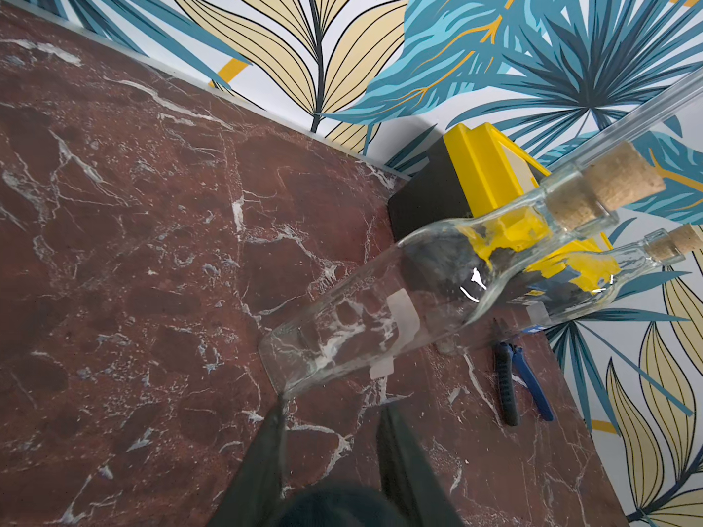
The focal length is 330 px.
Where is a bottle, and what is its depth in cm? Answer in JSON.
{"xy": [429, 285], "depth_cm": 17.4}
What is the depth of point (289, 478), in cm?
25.8
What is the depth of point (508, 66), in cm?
51.4
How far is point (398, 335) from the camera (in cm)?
19.4
